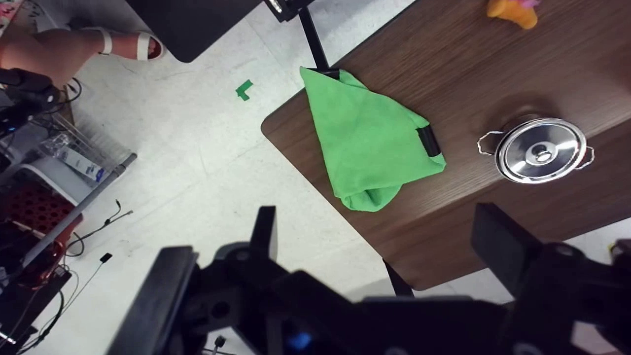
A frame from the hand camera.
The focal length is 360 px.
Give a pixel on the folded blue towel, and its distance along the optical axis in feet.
not visible

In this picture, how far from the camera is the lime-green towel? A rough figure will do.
2 feet

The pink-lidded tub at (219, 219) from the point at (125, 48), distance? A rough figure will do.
no pink-lidded tub in view

